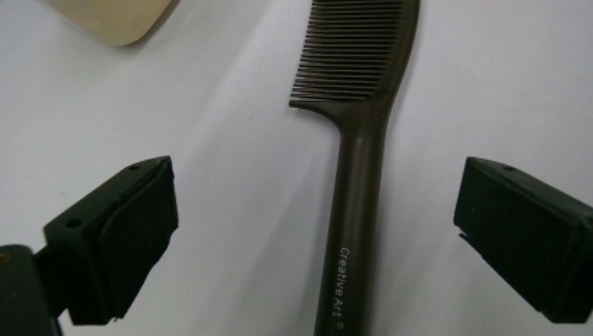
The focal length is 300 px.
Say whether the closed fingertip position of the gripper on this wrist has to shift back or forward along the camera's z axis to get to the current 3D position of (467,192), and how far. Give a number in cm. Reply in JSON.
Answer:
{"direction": "back", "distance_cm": 2.5}

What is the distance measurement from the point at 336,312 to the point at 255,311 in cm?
4.1

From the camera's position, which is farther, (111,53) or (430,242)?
(111,53)

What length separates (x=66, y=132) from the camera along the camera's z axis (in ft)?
0.542

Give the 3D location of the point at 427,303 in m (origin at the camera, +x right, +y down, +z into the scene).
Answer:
(0.054, 0.056, 0.125)

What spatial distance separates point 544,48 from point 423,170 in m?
0.078

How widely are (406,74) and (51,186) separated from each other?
19.1 centimetres

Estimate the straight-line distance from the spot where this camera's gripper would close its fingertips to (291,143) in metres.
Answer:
0.039

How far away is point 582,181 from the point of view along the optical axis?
124mm

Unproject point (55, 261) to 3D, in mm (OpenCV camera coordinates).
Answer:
(-48, 18, 60)

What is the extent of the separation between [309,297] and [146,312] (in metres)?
0.078

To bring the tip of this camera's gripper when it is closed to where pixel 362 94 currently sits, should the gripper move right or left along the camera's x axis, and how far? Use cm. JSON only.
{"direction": "right", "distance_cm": 1.9}

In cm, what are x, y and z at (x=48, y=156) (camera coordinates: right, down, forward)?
(-13.5, -0.7, 16.4)

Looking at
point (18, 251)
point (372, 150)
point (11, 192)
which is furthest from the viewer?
point (11, 192)

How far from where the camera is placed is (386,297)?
0.128 metres

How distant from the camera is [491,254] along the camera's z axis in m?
0.080

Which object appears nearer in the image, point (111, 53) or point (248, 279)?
point (248, 279)

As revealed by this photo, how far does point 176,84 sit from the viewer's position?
16.0 cm

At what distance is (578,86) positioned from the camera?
0.131 meters

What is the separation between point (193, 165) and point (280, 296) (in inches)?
2.93

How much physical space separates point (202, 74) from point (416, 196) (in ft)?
0.400

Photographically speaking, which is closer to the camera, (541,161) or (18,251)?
(18,251)

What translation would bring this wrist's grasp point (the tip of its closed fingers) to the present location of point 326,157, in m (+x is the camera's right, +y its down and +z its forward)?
(0.004, -0.007, 0.030)

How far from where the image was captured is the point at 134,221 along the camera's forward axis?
72mm

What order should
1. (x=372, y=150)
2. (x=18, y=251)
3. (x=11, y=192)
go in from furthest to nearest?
(x=11, y=192) → (x=372, y=150) → (x=18, y=251)

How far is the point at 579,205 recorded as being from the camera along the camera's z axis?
0.208ft

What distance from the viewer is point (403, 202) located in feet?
0.438
